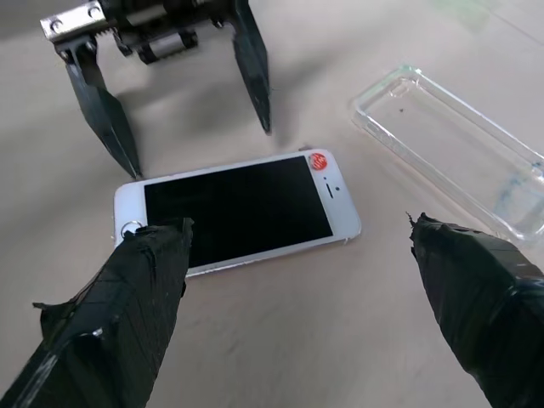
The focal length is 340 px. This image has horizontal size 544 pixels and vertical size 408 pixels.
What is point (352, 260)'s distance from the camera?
165 mm

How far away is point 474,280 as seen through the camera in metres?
0.070

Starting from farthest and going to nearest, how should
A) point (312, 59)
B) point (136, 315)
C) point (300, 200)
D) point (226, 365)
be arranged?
1. point (312, 59)
2. point (300, 200)
3. point (226, 365)
4. point (136, 315)

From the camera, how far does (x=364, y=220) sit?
177 mm

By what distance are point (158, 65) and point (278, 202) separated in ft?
0.408

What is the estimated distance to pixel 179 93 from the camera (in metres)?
0.208

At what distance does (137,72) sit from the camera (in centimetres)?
21.4

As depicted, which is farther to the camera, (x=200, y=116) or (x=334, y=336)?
(x=200, y=116)

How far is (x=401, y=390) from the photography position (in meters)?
0.138

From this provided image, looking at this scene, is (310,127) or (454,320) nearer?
(454,320)

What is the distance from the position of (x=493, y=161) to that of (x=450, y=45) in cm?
10.4

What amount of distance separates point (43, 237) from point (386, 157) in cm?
18.9

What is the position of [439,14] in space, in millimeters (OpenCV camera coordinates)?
(135, -149, 261)

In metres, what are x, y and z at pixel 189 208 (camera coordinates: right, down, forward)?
(-0.040, 0.003, 0.172)

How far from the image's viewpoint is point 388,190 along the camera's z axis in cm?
18.6

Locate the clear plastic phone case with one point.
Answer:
[456, 150]

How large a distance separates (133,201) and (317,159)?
10.2 centimetres

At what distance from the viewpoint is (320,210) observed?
0.579 ft
